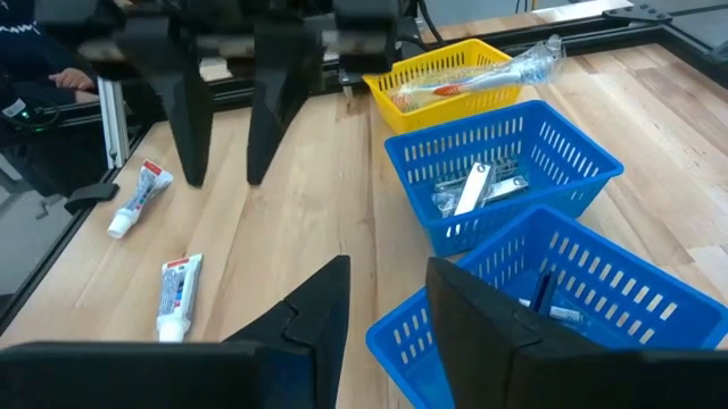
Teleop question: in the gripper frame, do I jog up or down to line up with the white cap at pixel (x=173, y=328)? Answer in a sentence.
To aim directly at the white cap at pixel (x=173, y=328), the end effector must shift, in its own frame, down.
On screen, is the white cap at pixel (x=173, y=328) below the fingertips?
Yes.
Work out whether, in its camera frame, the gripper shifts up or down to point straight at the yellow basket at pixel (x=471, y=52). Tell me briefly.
Needs to go up.
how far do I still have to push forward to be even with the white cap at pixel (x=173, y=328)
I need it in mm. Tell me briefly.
129 mm along the approach axis.
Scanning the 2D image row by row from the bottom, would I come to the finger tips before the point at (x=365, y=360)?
No.
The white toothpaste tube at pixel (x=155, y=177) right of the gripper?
no
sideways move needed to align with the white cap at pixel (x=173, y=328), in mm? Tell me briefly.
Approximately 152 mm to the left.
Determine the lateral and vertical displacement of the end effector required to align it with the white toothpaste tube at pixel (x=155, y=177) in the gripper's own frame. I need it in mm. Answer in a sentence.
Shift 249 mm to the left and 62 mm down.
